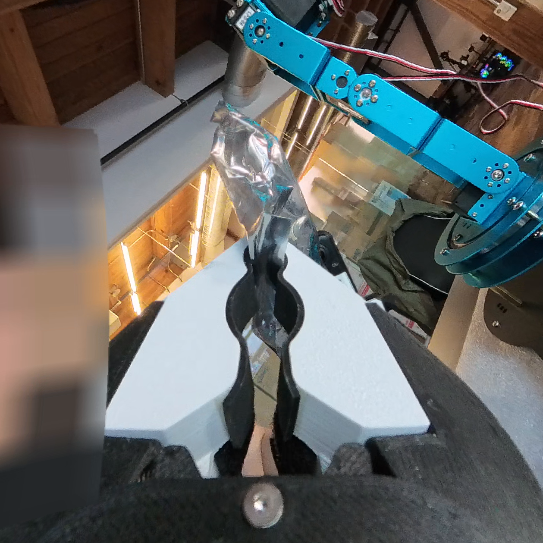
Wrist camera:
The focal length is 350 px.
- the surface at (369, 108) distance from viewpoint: 243 millimetres
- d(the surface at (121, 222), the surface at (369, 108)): 2600 millimetres
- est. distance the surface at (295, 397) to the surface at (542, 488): 191 millimetres
